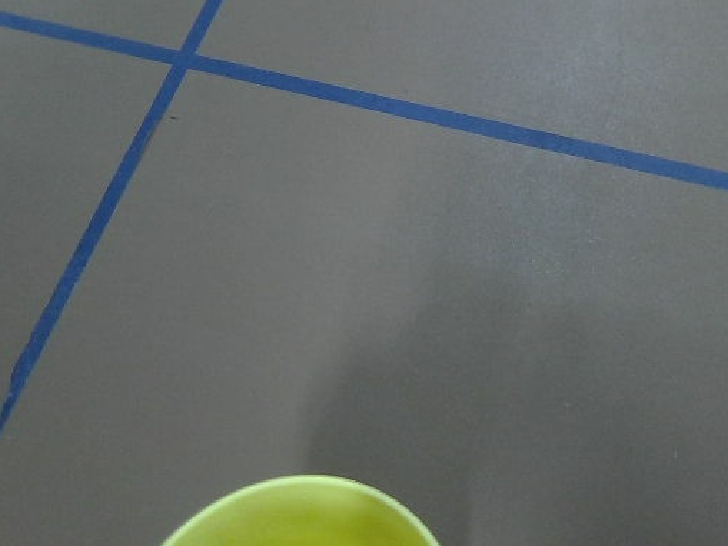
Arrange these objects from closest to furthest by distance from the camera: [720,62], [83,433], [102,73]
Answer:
[83,433] → [720,62] → [102,73]

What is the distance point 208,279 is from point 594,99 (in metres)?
0.226

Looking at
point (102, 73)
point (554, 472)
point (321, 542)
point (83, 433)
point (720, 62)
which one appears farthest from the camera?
point (102, 73)

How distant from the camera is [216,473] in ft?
1.008

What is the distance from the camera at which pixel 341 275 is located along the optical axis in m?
0.334

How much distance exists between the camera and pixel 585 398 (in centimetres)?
29.8

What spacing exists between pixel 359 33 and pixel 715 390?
26.9 cm

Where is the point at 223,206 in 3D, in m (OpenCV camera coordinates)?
(-0.075, -0.036, 0.356)

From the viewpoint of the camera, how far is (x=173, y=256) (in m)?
0.349

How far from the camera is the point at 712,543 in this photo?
10.68 inches

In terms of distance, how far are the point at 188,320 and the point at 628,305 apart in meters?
0.216

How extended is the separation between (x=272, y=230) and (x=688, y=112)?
229 millimetres

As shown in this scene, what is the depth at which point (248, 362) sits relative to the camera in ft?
1.063

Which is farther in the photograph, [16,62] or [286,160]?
[16,62]

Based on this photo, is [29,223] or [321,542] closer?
[321,542]

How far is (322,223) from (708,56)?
0.230 m

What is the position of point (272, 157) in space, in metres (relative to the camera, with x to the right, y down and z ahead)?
(-0.050, -0.063, 0.362)

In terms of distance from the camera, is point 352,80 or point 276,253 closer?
point 276,253

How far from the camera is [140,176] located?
0.368 meters

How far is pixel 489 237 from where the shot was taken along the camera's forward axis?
0.331m

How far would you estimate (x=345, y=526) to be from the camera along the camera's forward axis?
18.8 cm

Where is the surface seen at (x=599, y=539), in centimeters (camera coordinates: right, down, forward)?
(10.1, 11.4, 27.7)

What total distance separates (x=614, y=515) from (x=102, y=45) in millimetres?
380
